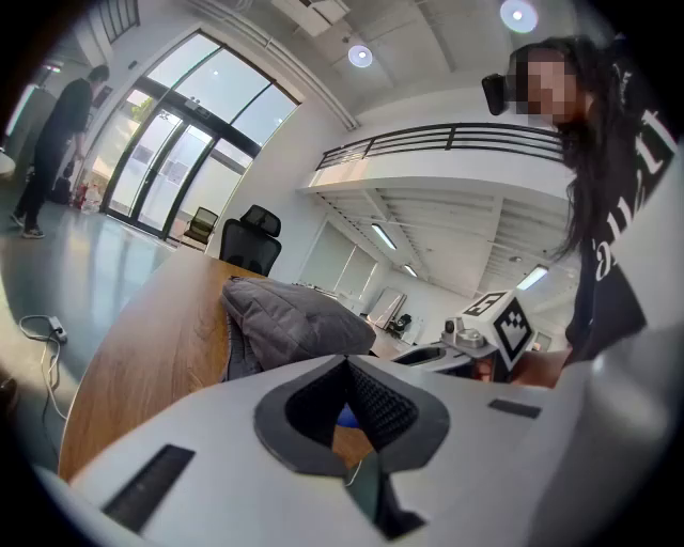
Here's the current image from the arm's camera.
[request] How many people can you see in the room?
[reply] I can see two people.
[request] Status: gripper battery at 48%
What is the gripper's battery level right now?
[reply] The gripper's battery is at 48%.
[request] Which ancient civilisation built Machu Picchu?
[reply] The Inca.
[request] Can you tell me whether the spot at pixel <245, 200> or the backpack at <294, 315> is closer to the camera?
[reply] the backpack at <294, 315>
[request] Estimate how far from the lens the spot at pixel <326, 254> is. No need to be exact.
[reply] approx. 4.8m
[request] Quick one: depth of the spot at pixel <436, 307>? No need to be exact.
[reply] approx. 5.2m
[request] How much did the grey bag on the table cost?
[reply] I can't tell its price.
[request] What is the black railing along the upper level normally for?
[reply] It is normally there to stop people from falling off the upper level.
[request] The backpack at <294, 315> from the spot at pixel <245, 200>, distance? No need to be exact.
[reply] approx. 3.8m
